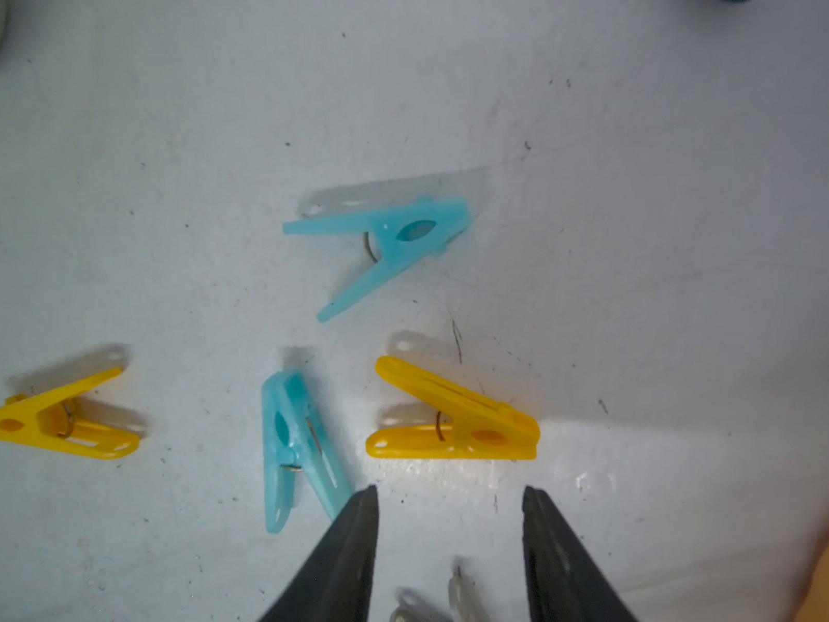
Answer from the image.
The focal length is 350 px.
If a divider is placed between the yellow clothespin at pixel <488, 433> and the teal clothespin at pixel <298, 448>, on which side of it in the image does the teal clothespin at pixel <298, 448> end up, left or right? left
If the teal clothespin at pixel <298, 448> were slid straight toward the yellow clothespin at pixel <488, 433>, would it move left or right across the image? right
